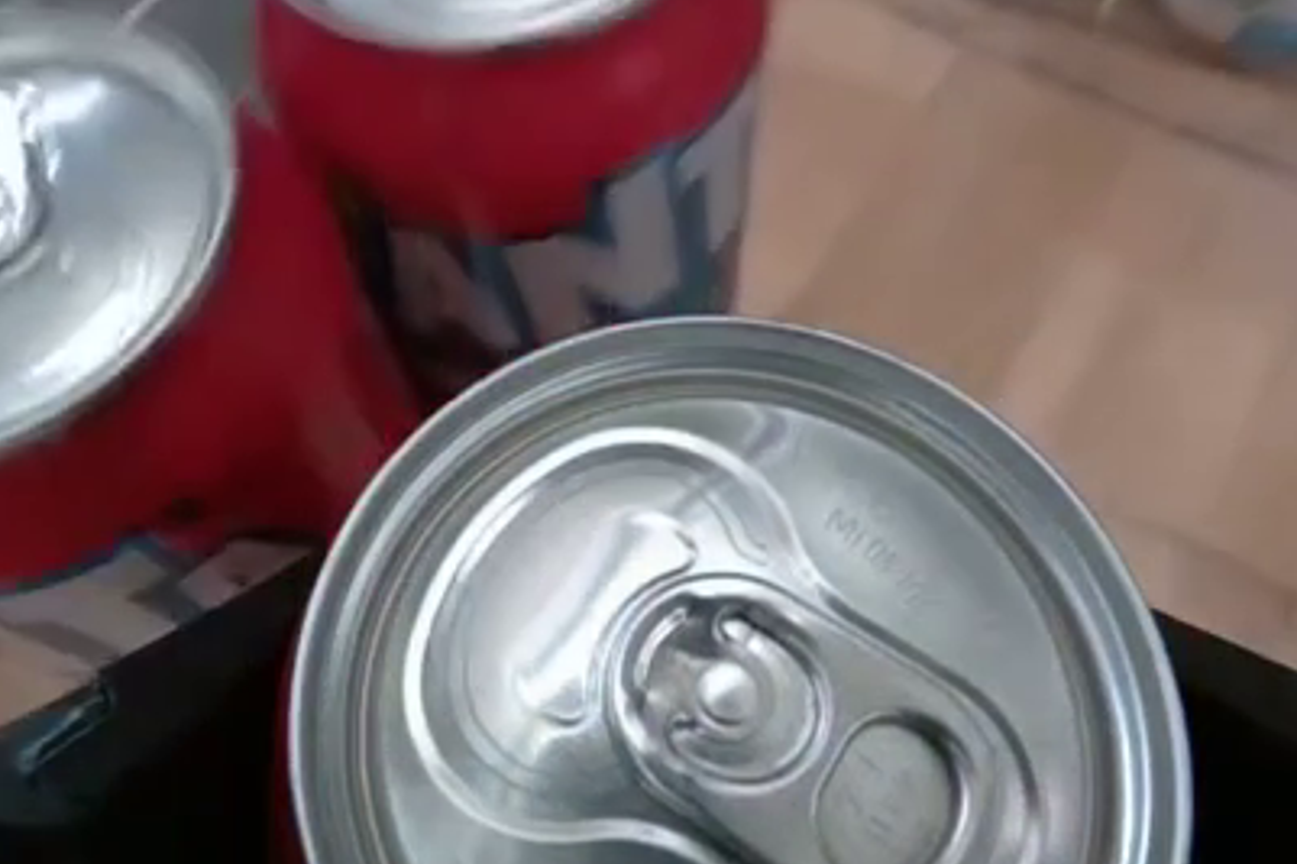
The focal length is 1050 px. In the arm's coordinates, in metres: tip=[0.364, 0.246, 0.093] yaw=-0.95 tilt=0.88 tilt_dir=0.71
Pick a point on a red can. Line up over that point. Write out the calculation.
Red can: at (745, 674)
Going straight down, the gripper lands at: (639, 609)
Gap right in the image ≈ 0.008 m
Gap up in the image ≈ -0.020 m
Image right, in the arm's axes = (cos(yaw), sin(yaw)) = (cos(-0.95), sin(-0.95)) = (0.582, -0.813)
Image up, in the arm's axes = (-sin(yaw), cos(yaw)) = (0.813, 0.582)
Move = gap right * image right + gap up * image up = 0.008 * (0.582, -0.813) + (-0.020) * (0.813, 0.582) = (-0.012, -0.018) m
New position = tip + move = (0.364, 0.246) + (-0.012, -0.018) = (0.352, 0.228) m
Length of the move = sqrt((-0.012)^2 + (-0.018)^2) = 0.022 m
Already lined up (within 0.02 m)? 0.022 >= 0.02, so no
